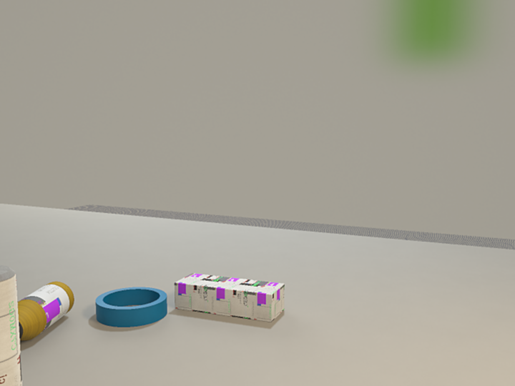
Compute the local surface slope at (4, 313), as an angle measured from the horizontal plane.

approximately 90 deg

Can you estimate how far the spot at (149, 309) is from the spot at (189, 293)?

approximately 2.7 in

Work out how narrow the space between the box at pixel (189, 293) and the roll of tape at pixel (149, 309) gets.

approximately 0.5 in

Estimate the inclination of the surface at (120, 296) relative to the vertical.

approximately 0 deg

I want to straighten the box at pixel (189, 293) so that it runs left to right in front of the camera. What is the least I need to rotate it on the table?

approximately 22 deg

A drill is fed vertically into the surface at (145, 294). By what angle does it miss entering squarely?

approximately 90 deg

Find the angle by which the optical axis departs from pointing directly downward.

approximately 83 deg

